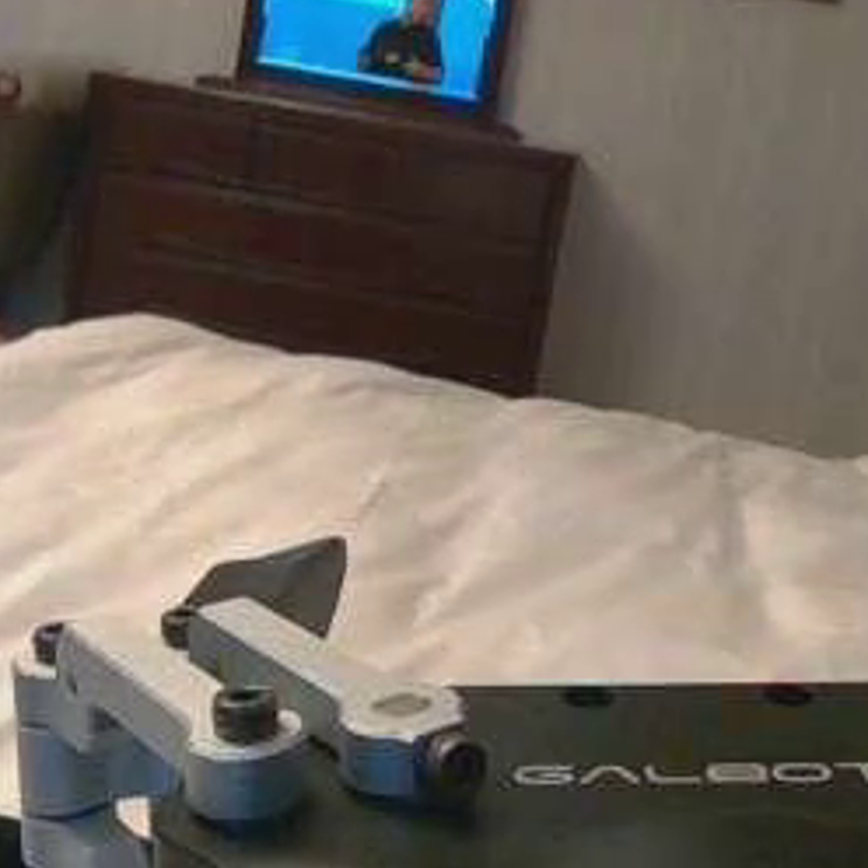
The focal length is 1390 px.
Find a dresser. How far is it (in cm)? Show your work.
Position in the image: (320, 229)
Edge pixels: (83, 184), (551, 269)
Size in the image = sqrt((551 - 83)**2 + (269 - 184)**2) = 476 px
Actual size ~ 109.9 cm
Depth = focal length * actual size / size in the image = 1390 * 109.9 / 476 = 320.9 cm
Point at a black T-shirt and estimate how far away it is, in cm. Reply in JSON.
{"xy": [397, 40], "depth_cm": 361.0}
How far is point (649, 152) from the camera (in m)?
3.677
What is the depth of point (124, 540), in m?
1.052
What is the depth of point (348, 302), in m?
3.221
